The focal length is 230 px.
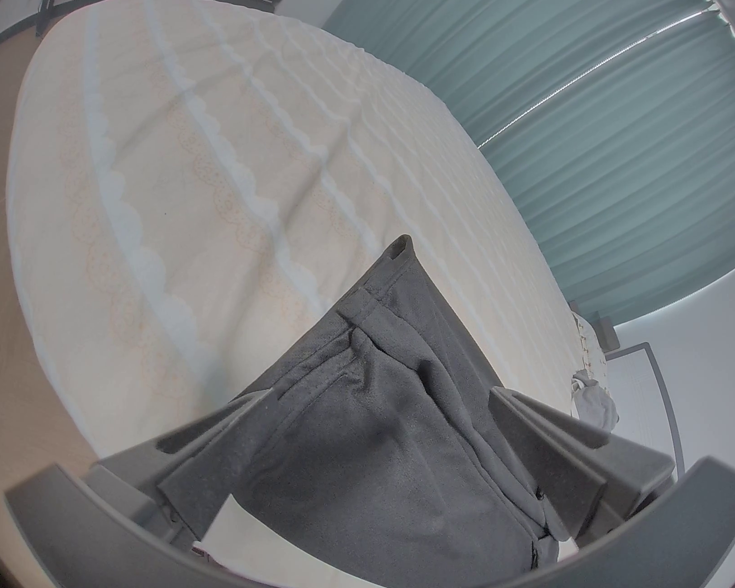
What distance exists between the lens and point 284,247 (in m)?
0.146

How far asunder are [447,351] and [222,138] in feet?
0.807

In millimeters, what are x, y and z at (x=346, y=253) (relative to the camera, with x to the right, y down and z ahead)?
(-16, -31, 178)

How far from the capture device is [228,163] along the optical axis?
0.132 metres

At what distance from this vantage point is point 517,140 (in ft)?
3.671

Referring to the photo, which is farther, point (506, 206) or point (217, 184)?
point (506, 206)

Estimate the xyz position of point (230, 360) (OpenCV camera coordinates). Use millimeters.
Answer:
(-67, 33, 105)

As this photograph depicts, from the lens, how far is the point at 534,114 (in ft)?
3.211

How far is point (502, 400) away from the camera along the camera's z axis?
79 millimetres

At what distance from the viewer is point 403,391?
0.489 ft

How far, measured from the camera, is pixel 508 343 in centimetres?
31.3

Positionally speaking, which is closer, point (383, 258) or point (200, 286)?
point (200, 286)

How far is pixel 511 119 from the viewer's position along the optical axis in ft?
3.505

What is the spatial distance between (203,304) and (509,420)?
0.470 feet

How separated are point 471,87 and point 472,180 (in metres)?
1.208

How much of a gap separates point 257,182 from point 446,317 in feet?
0.628

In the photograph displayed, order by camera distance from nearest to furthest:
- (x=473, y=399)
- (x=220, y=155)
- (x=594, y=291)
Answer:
1. (x=220, y=155)
2. (x=473, y=399)
3. (x=594, y=291)

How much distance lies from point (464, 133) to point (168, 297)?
1.210 metres

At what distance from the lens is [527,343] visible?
37.2 centimetres

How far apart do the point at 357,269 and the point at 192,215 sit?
0.382ft

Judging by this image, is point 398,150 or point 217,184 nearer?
point 217,184

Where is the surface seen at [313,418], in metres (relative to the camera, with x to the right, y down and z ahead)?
(-0.029, 0.066, 0.116)

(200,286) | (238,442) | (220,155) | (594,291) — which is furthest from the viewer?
(594,291)
